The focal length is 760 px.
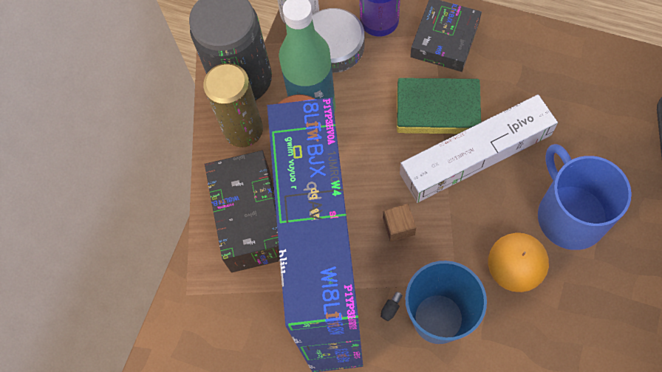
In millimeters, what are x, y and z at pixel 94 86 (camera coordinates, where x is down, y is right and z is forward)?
(-167, -399, 1288)

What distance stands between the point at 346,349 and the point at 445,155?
298 mm

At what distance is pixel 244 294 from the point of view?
3.065 ft

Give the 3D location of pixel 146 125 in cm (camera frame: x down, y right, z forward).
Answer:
(-12.2, -37.0, 153.4)

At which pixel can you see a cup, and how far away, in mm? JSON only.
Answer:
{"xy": [445, 301], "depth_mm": 914}

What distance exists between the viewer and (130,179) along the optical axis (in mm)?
1536

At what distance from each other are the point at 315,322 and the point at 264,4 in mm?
1704

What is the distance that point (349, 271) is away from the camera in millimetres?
635

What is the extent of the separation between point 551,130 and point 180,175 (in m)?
1.04

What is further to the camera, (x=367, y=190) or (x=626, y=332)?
(x=367, y=190)

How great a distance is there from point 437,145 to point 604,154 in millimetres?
218

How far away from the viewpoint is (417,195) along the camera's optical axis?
944 mm

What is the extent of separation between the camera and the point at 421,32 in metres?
1.02

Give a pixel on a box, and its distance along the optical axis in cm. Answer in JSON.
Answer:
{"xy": [244, 210], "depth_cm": 90.5}

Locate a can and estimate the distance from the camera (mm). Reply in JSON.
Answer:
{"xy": [233, 104], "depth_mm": 889}

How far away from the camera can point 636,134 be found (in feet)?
3.22

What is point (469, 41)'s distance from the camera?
3.319 feet

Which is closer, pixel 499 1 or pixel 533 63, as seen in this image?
pixel 533 63

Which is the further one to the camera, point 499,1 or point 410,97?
point 499,1

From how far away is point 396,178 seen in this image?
0.98m
